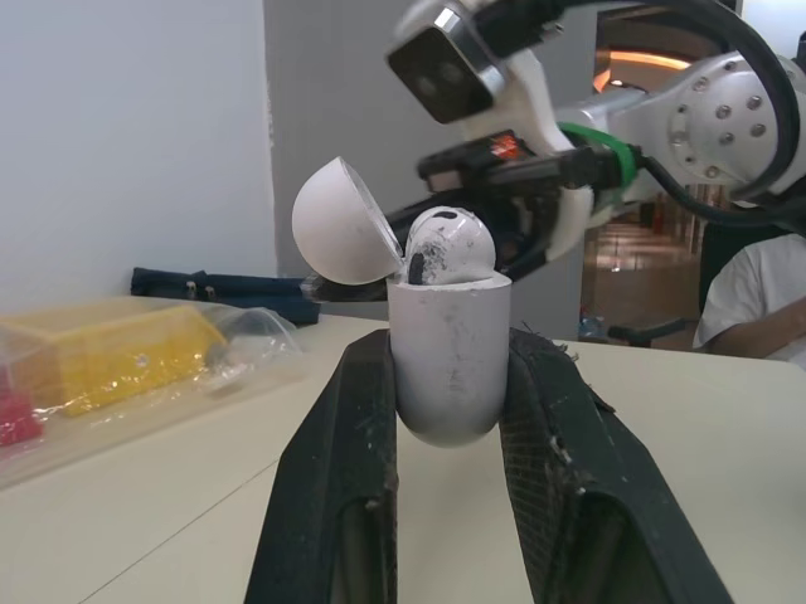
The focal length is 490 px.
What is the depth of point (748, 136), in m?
0.227
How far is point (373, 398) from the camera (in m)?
0.072
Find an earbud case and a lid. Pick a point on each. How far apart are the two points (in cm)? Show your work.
Earbud case: at (447, 365), depth ≈ 7.8 cm
Lid: at (344, 238), depth ≈ 9.0 cm
Offset in the image plane ≈ 2.8 cm
Depth offset = 9.0 - 7.8 = 1.2 cm
Distance = √(offset in the image plane² + depth offset²) = √(2.8² + 1.2²) = 3.0 cm
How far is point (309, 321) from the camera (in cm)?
75.6
